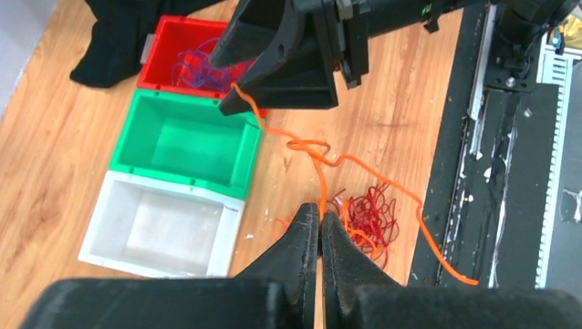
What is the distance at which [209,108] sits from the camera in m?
0.552

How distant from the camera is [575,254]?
474 millimetres

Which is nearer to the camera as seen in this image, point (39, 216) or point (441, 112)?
point (441, 112)

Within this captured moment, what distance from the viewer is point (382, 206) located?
538mm

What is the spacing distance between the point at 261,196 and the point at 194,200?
0.327ft

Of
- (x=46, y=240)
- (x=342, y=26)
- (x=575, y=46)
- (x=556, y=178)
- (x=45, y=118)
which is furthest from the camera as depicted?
(x=45, y=118)

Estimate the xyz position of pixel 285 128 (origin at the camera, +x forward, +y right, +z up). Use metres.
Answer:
(0.599, -0.008, 0.054)

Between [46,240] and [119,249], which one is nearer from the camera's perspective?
[119,249]

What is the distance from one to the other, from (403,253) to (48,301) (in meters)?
0.525

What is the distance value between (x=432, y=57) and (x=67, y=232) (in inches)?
24.24

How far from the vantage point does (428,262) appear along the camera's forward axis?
516mm

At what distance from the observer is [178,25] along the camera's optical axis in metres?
0.600

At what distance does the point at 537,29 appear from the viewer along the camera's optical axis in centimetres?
50.2

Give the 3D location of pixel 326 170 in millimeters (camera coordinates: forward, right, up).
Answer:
(570, 52, -9)

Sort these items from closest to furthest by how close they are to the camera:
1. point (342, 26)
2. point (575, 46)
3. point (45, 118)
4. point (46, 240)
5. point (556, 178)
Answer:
point (342, 26)
point (556, 178)
point (575, 46)
point (46, 240)
point (45, 118)

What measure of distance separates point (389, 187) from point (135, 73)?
1.465 feet

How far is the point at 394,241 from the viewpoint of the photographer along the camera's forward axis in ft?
1.723

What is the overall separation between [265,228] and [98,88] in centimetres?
37.5

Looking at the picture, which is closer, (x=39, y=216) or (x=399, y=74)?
(x=399, y=74)

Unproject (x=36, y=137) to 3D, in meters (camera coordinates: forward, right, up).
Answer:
(0.675, -0.415, 0.045)

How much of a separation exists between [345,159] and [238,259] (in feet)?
0.681

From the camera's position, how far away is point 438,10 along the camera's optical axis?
21.8cm

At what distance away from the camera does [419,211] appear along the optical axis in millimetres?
529
